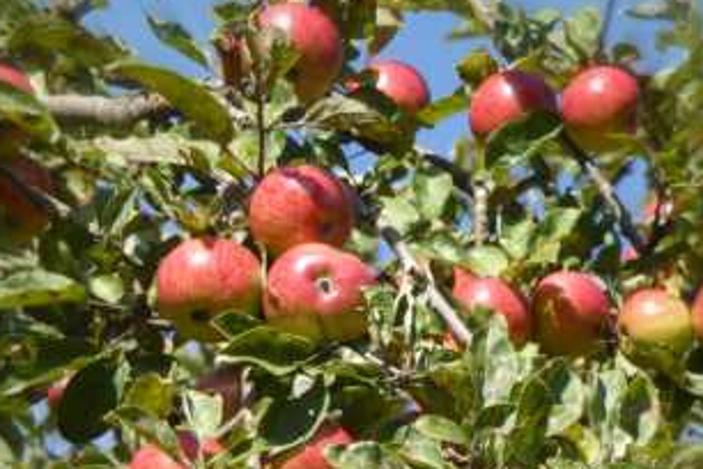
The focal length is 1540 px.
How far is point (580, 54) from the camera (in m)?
1.378
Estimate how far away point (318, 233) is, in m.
1.093
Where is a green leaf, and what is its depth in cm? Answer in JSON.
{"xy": [21, 293], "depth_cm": 100.4}
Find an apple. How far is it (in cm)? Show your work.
Pixel: (318, 293)
Opposite edges: (267, 283), (364, 302)
Span in pixels = √((364 − 267)² + (302 − 283)²) = 99 px
Actual span ≈ 6.7 cm
Distance from the camera = focal length × actual span / span in pixels = 1540 × 6.7 / 99 = 104.2 cm
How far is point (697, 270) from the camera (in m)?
1.266
